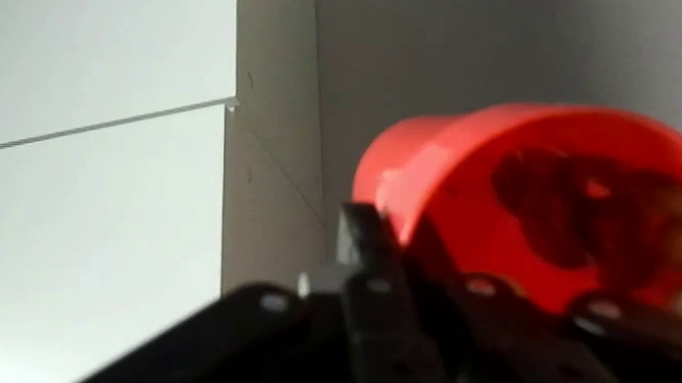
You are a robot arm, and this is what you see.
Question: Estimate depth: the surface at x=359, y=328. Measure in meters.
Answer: Somewhere near 0.111 meters.

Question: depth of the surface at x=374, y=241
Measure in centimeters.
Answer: Estimated at 14.9 centimeters.

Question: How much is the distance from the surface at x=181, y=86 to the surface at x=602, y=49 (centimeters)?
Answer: Approximately 47.7 centimeters.

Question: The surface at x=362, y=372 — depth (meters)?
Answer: That's 0.098 meters.

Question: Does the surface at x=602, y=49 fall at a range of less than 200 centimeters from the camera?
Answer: yep

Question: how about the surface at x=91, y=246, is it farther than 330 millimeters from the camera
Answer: yep

